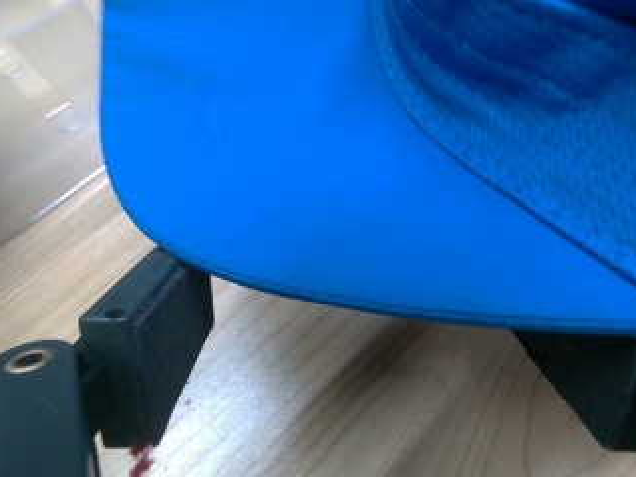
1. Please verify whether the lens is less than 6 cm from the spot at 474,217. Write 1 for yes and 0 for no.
0
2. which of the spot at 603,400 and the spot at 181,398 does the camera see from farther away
the spot at 181,398
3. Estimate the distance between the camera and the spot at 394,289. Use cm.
about 6.8 cm
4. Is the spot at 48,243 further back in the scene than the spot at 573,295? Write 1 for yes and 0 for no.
1
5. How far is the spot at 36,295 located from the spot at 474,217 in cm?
about 17.4 cm
